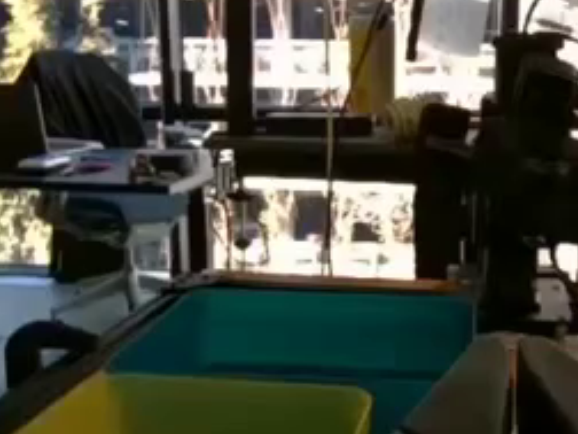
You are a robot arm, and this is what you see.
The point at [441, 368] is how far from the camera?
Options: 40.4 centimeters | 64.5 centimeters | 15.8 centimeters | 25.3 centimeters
64.5 centimeters
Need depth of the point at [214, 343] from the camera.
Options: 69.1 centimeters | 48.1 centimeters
69.1 centimeters
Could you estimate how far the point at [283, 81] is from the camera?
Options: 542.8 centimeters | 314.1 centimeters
314.1 centimeters
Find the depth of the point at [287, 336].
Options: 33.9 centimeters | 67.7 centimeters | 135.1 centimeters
67.7 centimeters
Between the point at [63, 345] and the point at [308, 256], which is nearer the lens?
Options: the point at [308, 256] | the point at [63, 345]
the point at [63, 345]
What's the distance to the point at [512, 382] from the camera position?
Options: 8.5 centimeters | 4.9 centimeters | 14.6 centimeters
8.5 centimeters
